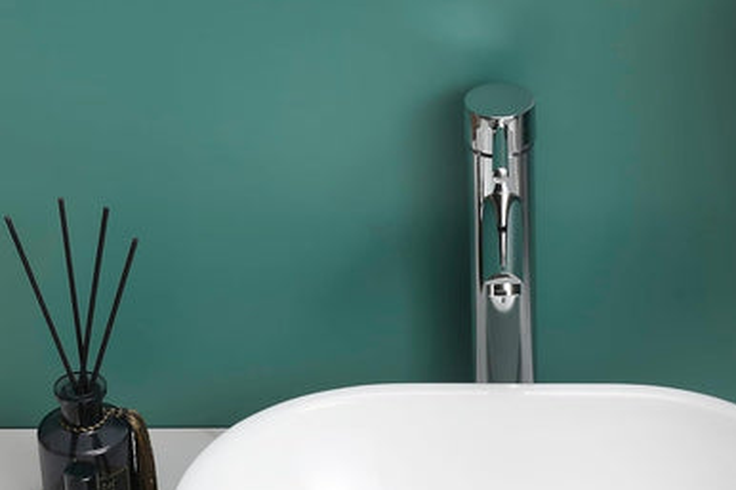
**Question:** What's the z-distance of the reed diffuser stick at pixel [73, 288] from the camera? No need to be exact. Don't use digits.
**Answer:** five feet

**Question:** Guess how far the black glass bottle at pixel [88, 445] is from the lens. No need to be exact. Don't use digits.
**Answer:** five feet

